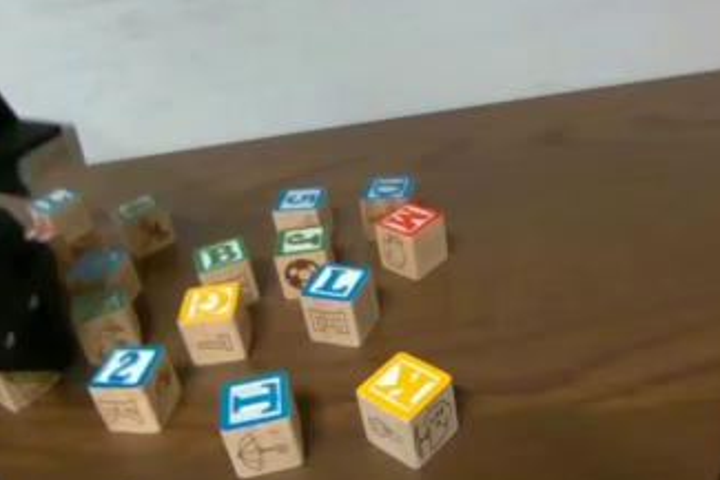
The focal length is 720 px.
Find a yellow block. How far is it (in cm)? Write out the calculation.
Position in the image: (406, 381)
Endpoints: (382, 406), (429, 362)
Apparent span = sqrt((429 - 382)**2 + (406 - 362)**2) = 64 px
Actual span ~ 2.8 cm
Depth = focal length * actual span / apparent span = 720 * 2.8 / 64 = 31.5 cm
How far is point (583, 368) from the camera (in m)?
0.331
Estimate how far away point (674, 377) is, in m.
0.316
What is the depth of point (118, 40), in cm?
59.2
